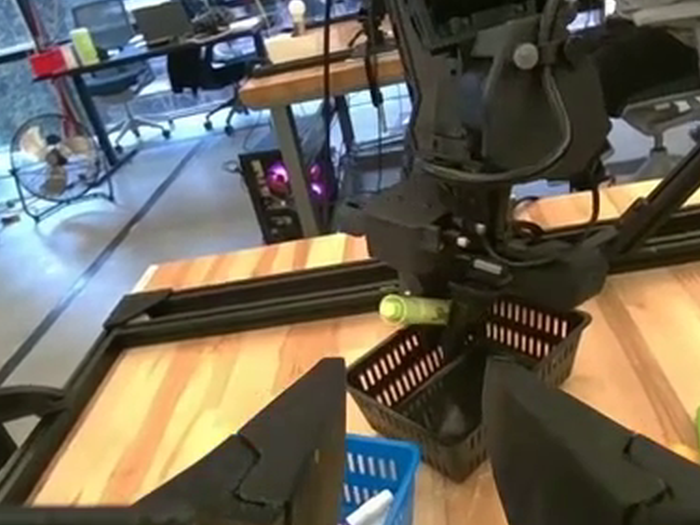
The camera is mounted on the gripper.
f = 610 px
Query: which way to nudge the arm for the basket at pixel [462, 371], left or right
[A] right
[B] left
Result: A
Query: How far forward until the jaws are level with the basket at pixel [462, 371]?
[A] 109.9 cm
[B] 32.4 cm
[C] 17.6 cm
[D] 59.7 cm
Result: B
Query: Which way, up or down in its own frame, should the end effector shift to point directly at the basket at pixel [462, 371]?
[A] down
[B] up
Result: A
